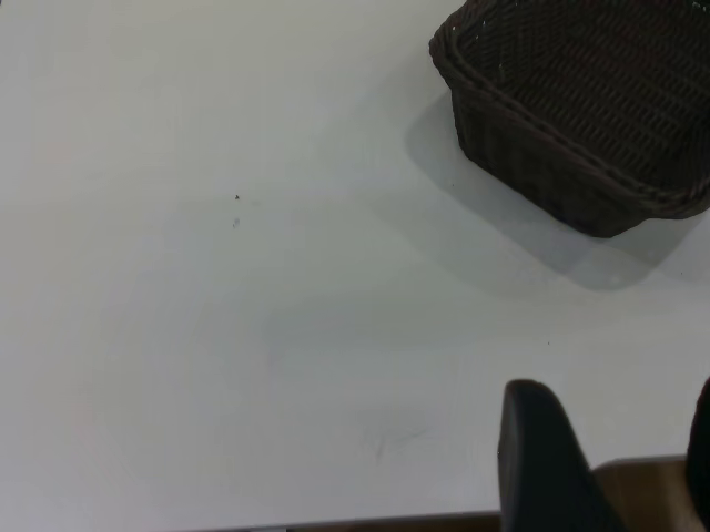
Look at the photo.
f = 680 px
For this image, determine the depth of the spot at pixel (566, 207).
around 0.463 metres
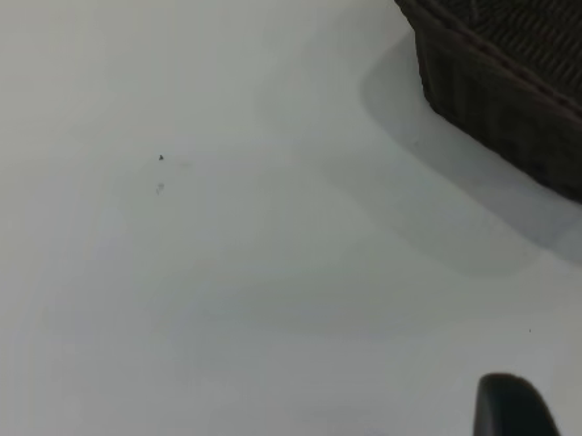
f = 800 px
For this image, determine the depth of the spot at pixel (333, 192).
around 0.490 metres
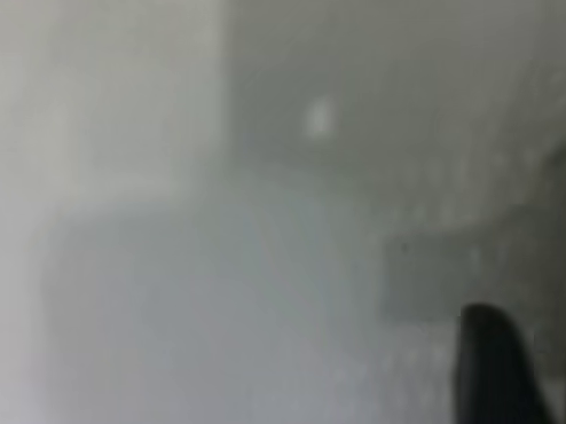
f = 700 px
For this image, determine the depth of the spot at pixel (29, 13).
around 0.136 metres
